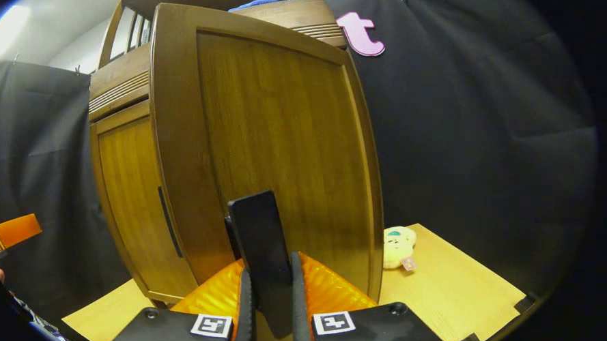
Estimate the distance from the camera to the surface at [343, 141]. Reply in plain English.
It's 26.8cm away.

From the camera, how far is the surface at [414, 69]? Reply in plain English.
Roughly 77.6cm from the viewpoint.

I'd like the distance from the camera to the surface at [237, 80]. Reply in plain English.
About 16.1cm from the camera.

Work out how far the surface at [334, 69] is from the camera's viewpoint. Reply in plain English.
Close to 27.1cm.

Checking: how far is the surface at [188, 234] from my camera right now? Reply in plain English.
Estimated at 12.3cm.

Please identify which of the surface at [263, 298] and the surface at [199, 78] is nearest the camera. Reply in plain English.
The surface at [263, 298], by the look of it.

